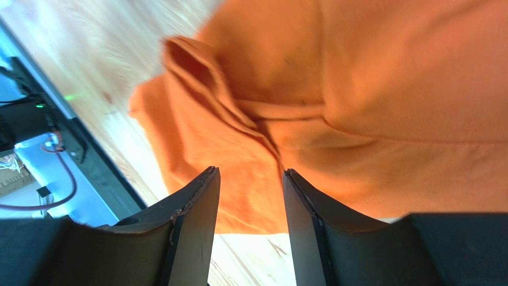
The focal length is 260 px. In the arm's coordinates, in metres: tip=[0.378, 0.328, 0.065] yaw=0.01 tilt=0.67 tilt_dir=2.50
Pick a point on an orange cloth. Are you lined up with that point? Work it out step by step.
Orange cloth: at (346, 90)
Spot straight below the gripper: (278, 146)
Error right in the picture ≈ 0.038 m
Error up in the picture ≈ 0.044 m
Picture right, in the arm's axes = (cos(yaw), sin(yaw)) = (cos(0.01), sin(0.01)) = (1.000, 0.010)
Picture up, in the arm's axes = (-sin(yaw), cos(yaw)) = (-0.010, 1.000)
Move = error right × picture right + error up × picture up = 0.038 × (1.000, 0.010) + 0.044 × (-0.010, 1.000) = (0.038, 0.044) m
New position = tip + move = (0.378, 0.328) + (0.038, 0.044) = (0.416, 0.372) m
Length of the move = √(0.038² + 0.044²) = 0.058 m
Lined up (within 0.02 m)? 0.058 ≥ 0.02, so no
